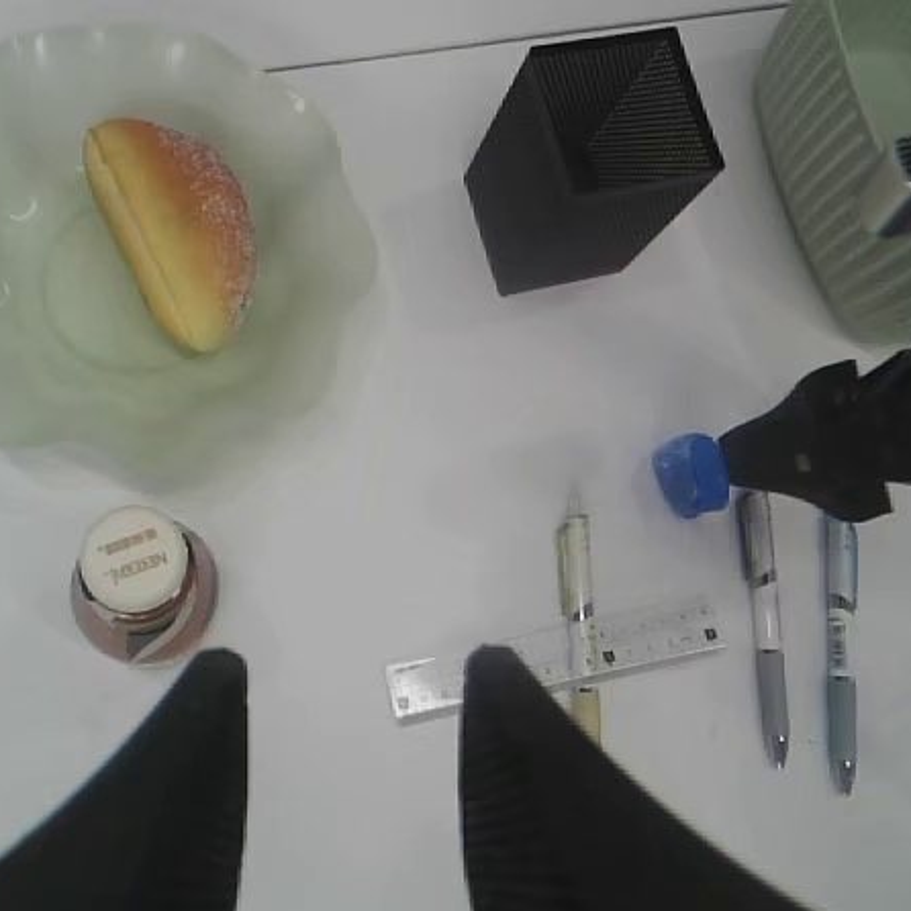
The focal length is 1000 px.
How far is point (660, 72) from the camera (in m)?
0.463
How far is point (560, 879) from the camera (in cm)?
7.6
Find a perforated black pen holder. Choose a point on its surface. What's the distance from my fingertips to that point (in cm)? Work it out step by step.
Where the fingertips would meet: pixel (359, 720), depth: about 12.0 cm
Perforated black pen holder: pixel (597, 148), depth: about 53.5 cm
Forward = object depth - fingertip depth = 53.5 - 12.0 = 41.5 cm
Right of the fingertips: about 13.4 cm
Down from the fingertips: about -19.5 cm
Total distance = sqrt(forward^2 + right^2 + down^2) = sqrt(41.5^2 + 13.4^2 + (-19.5)^2) = 47.8 cm
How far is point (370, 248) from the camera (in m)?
0.467
